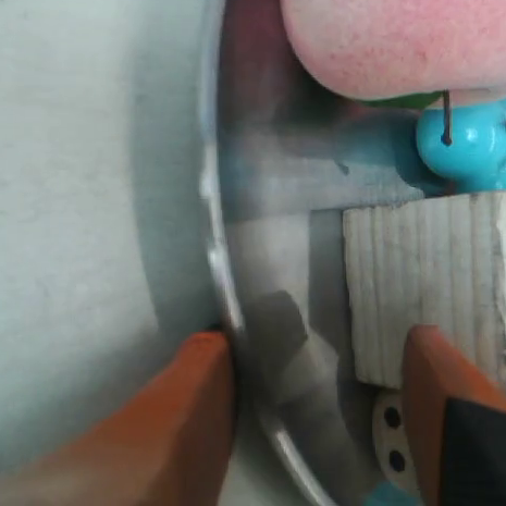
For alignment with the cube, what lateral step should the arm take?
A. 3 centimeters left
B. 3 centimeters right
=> B. 3 centimeters right
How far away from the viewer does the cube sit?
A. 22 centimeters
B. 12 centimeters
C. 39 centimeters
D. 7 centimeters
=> B. 12 centimeters
